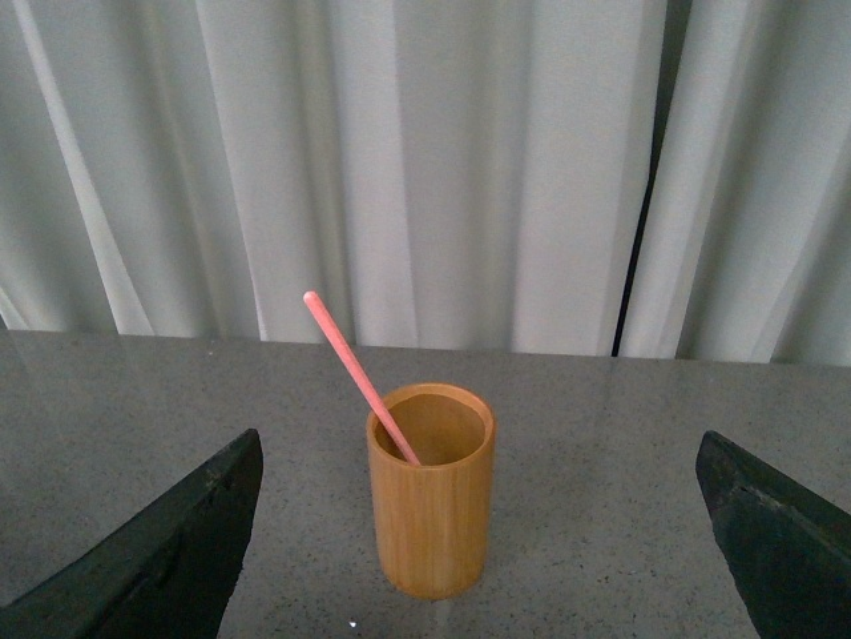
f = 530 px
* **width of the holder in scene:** 3.0 inches
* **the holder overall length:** 5.8 inches
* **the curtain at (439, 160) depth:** 20.5 inches
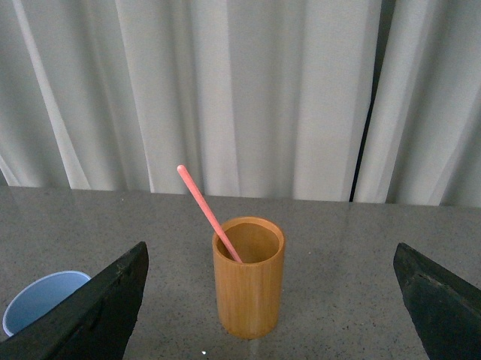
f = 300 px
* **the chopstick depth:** 12.6 inches
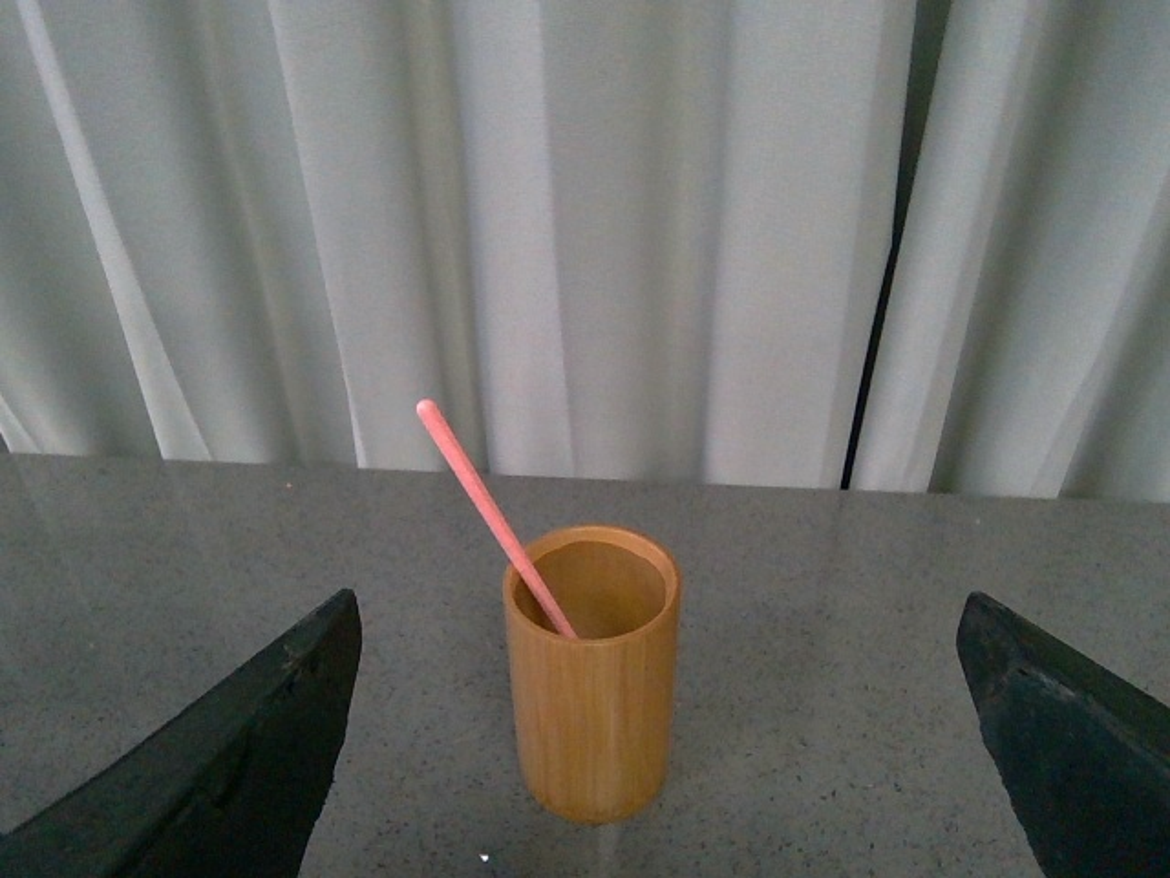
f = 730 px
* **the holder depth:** 11.9 inches
